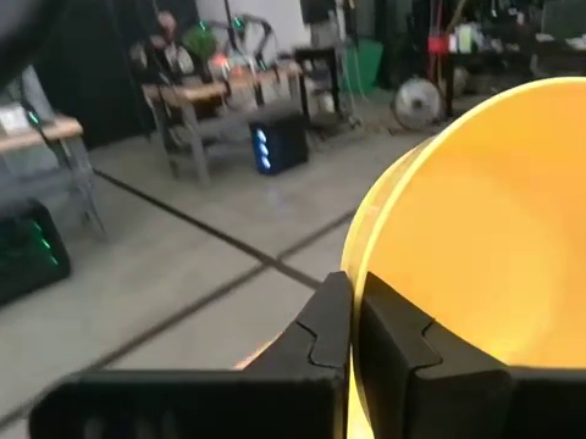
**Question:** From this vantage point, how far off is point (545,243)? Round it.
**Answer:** Around 15 cm.

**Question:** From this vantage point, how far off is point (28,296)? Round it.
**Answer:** Around 246 cm.

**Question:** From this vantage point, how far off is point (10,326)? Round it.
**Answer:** Around 222 cm.

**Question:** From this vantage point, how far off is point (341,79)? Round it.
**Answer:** Around 483 cm.

